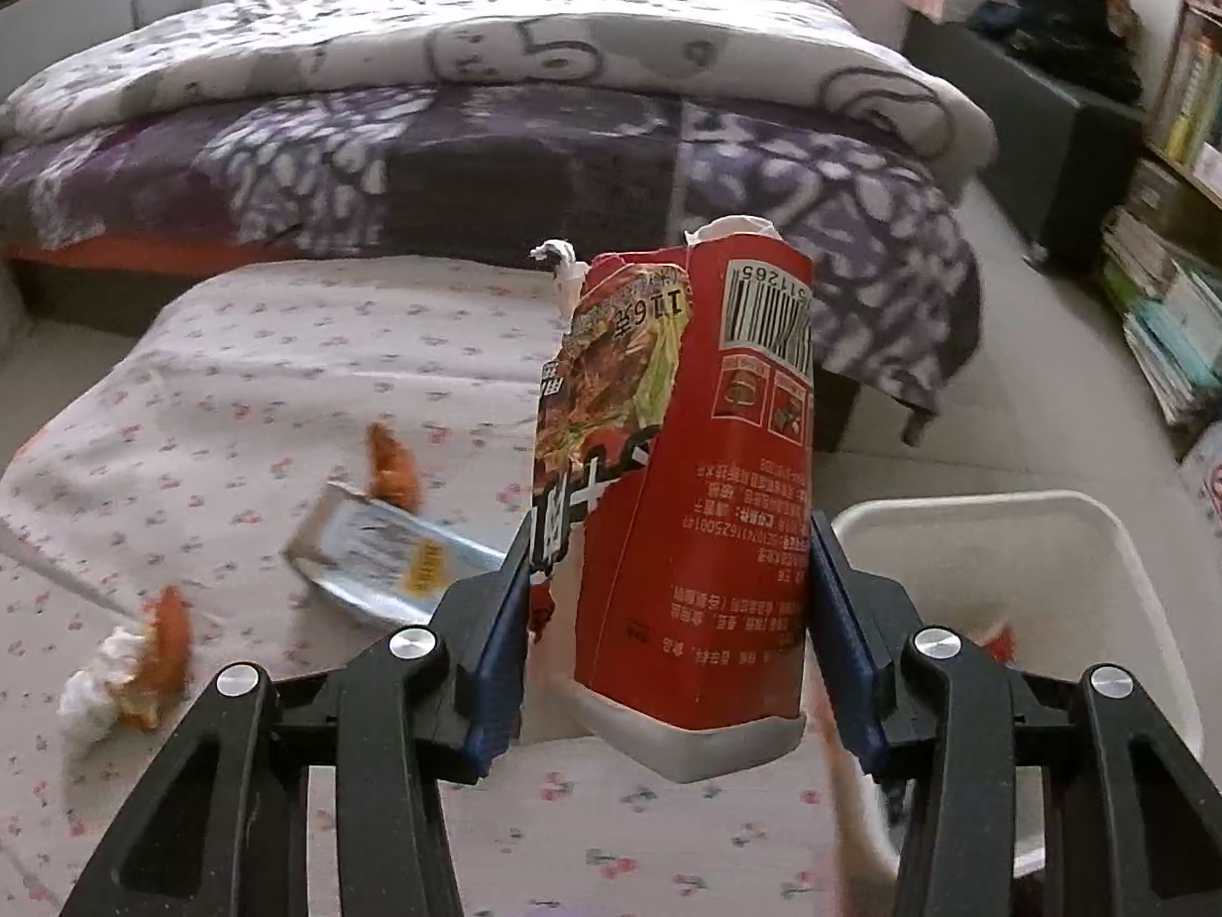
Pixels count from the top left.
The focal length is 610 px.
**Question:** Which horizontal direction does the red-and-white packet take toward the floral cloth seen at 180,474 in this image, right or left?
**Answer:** left

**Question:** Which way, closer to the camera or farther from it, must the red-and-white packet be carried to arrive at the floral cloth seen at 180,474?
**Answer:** farther

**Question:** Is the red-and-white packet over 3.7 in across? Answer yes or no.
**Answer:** no

